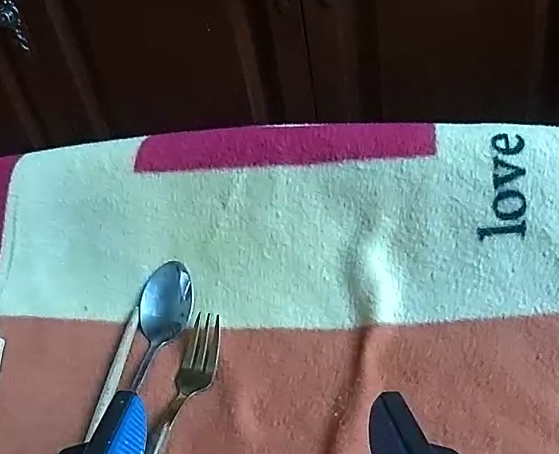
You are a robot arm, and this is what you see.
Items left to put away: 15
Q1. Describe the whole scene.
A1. A spoon, a fork and a thin pale stick lie side by side at the lower left of a soft cloth with cream, orange and magenta areas. The word "love" is printed on the cloth at the right, and dark brown wooden panels are behind it. Two gripper fingertips show at the bottom edge.

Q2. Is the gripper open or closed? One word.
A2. Open

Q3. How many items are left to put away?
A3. 15 items

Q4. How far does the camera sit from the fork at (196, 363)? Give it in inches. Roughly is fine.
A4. 9 inches

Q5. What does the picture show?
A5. A robot's or hand-held gripper is over a colourful cloth with a spoon, a fork and a thin stick on it.

